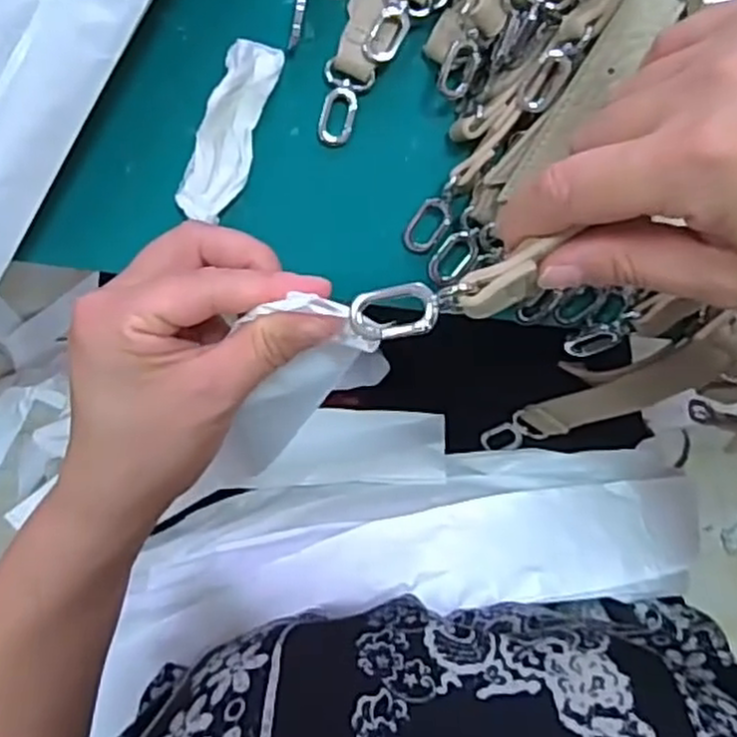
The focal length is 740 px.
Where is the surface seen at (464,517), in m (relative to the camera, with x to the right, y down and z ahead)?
(0.049, 0.077, 0.434)

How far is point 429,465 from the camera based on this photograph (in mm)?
494

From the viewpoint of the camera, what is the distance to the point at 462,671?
273 mm

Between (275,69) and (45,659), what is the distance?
278 mm

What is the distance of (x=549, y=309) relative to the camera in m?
0.383

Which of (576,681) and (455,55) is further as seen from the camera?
(455,55)

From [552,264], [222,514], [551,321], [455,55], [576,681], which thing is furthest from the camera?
[222,514]

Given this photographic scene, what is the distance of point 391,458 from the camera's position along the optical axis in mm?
500

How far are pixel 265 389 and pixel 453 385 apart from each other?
0.244 metres

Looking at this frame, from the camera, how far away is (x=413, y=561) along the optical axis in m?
0.419

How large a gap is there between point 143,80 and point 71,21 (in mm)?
52

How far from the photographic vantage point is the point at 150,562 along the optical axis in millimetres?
485

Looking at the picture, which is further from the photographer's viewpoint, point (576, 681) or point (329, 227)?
point (329, 227)

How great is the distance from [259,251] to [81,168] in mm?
149

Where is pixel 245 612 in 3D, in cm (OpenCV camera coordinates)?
(-6.9, 12.8, 42.3)

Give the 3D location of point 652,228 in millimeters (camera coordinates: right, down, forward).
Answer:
(80, -42, 217)

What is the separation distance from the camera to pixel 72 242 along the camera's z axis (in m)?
0.362

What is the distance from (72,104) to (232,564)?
0.267 metres

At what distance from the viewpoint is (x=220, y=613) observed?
42.8 cm

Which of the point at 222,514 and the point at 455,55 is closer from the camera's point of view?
the point at 455,55

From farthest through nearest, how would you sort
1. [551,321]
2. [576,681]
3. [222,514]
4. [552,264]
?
[222,514]
[551,321]
[576,681]
[552,264]

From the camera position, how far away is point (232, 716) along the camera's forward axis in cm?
26.1

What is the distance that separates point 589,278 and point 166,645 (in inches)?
13.10
